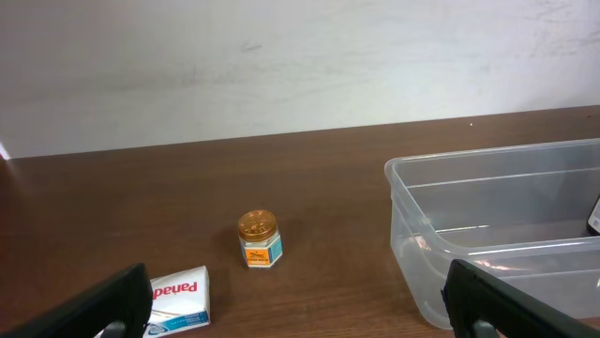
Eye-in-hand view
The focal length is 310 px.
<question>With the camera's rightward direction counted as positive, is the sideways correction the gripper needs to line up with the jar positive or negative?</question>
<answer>negative</answer>
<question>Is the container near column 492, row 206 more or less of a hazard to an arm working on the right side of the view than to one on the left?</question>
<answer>more</answer>
